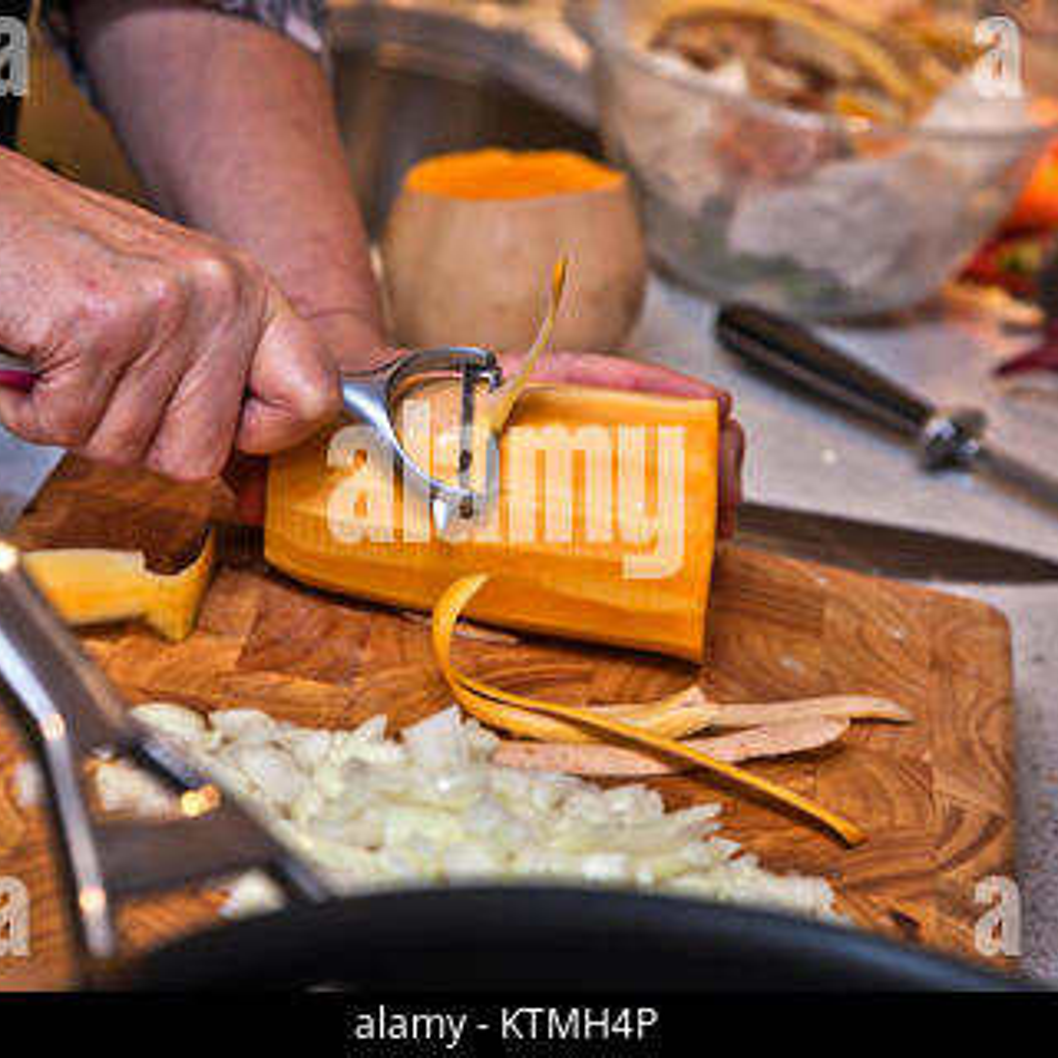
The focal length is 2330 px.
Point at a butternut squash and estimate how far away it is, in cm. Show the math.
Location: (543, 527)
Edge pixels: (266, 520), (715, 520)
Apparent size = 715 - 266 = 449 px
Real size: about 13.8 cm
Distance from the camera = focal length * real size / apparent size = 2330 * 13.8 / 449 = 71.6 cm
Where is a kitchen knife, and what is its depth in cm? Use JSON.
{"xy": [894, 550], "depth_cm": 84.5}
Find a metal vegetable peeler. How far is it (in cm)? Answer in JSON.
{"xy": [358, 405], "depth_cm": 70.6}
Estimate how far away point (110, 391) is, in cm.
67.4
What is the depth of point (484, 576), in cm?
70.8
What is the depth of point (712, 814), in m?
0.66
